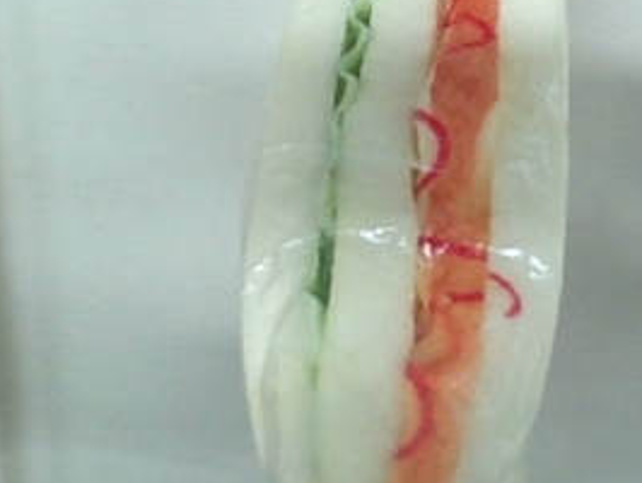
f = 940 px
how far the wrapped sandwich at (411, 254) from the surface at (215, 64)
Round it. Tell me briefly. It's about 6 inches.
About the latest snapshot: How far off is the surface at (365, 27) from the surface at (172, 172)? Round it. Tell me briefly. I'd say 5 inches.
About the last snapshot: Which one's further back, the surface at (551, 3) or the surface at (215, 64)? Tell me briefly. That would be the surface at (215, 64).
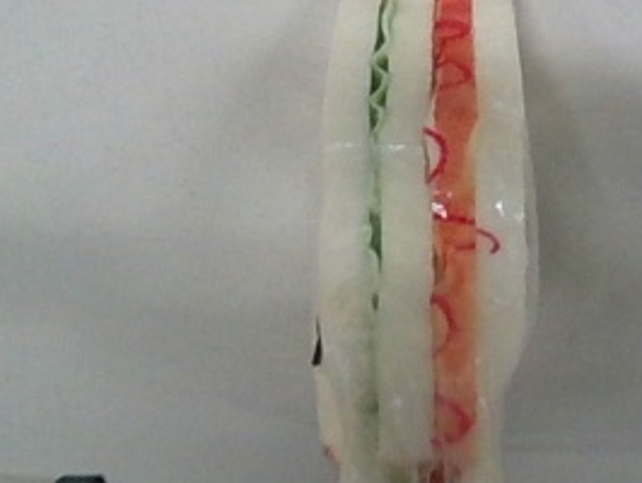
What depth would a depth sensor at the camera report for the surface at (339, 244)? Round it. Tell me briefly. It's about 8 inches away.
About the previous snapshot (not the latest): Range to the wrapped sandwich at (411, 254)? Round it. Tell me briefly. That's 5 inches.
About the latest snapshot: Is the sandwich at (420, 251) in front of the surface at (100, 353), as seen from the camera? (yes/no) Yes.
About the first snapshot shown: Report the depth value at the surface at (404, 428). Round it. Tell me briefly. 5 inches or so.
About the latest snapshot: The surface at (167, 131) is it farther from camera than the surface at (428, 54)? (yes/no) Yes.
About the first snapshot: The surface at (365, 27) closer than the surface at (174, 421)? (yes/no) Yes.
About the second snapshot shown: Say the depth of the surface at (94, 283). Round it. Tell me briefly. About 12 inches from the camera.
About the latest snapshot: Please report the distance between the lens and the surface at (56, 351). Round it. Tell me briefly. Looks like 13 inches.
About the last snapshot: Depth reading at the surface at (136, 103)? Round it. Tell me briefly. The surface at (136, 103) sits about 11 inches away.
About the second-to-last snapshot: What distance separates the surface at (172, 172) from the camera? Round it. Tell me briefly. 10 inches.
